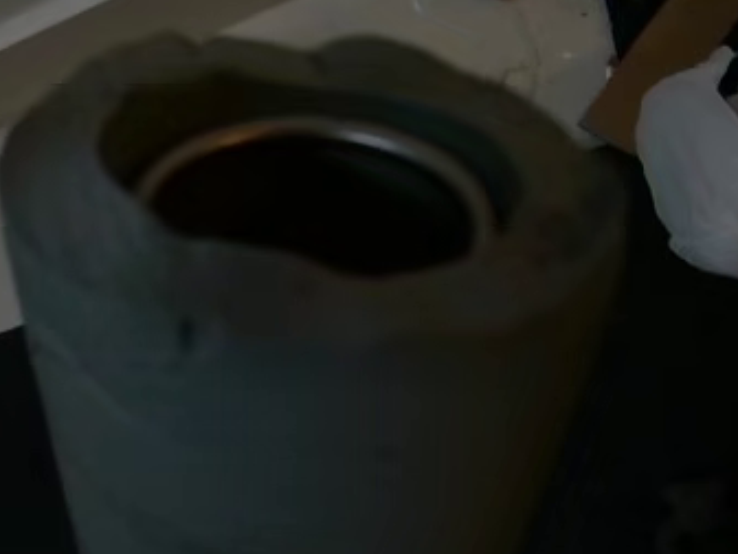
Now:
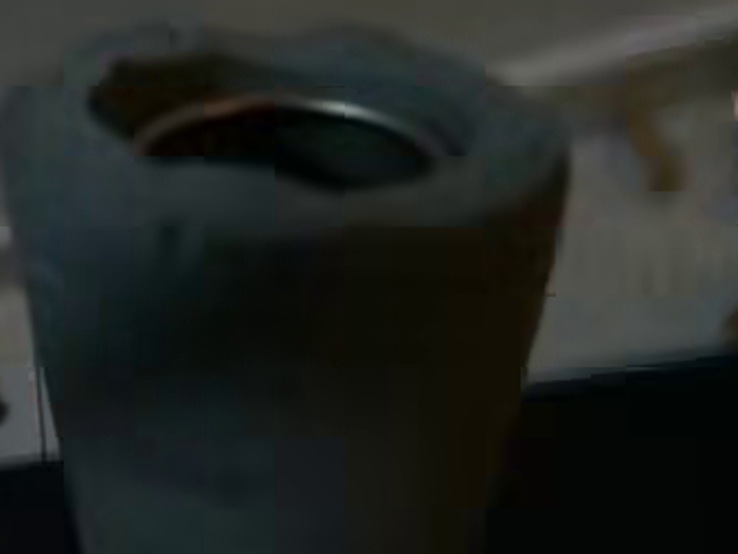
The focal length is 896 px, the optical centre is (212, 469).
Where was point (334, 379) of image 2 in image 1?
moved
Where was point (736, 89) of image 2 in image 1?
out of view
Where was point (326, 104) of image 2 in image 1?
moved
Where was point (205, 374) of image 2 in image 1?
moved
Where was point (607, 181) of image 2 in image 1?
out of view
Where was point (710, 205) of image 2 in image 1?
out of view
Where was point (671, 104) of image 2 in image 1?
out of view
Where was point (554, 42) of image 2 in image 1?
out of view
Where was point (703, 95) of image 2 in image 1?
out of view
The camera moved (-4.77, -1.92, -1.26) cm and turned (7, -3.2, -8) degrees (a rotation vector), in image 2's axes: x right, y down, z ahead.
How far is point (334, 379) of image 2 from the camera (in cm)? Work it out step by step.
In image 1: it moved, so can't triangulate
Depth: about 5.0 cm
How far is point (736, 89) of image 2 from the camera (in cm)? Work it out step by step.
In image 1: out of view, so can't triangulate
Depth: about 63.0 cm
